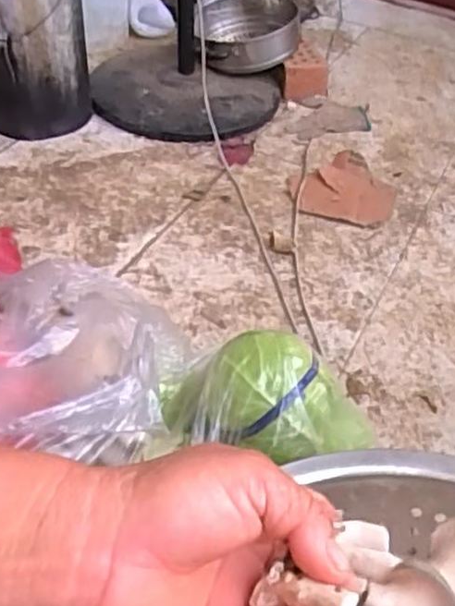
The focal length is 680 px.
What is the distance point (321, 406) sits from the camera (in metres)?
0.724

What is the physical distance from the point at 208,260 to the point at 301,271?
15.3cm

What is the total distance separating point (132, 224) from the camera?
1184 millimetres

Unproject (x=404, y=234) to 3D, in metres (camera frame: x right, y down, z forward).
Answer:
(0.319, -0.125, 1.184)

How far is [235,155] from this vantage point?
1.347 m

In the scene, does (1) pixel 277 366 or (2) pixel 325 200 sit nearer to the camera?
(1) pixel 277 366

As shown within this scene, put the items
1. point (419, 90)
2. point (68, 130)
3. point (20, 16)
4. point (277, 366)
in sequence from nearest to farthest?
point (277, 366)
point (20, 16)
point (68, 130)
point (419, 90)

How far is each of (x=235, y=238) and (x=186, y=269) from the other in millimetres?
112

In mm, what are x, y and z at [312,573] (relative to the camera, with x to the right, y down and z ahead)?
(34, 106, 274)

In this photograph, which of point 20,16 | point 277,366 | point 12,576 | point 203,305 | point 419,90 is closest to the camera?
point 12,576

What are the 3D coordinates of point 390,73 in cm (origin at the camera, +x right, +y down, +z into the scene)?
(39.4, -55.8, 157.4)

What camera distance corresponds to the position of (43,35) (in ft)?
3.913

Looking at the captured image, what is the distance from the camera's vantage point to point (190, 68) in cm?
145.2

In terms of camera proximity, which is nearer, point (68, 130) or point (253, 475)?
point (253, 475)

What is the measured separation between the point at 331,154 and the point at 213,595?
114.4 centimetres

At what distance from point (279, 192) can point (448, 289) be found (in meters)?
0.372

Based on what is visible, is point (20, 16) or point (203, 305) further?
point (20, 16)

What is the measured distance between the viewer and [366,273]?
1112 mm

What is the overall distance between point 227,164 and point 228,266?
0.286m

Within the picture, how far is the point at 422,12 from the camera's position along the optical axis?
6.039ft

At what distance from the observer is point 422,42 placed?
1.705 m

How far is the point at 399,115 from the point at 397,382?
76.3cm

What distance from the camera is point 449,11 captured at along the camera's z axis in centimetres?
182.5
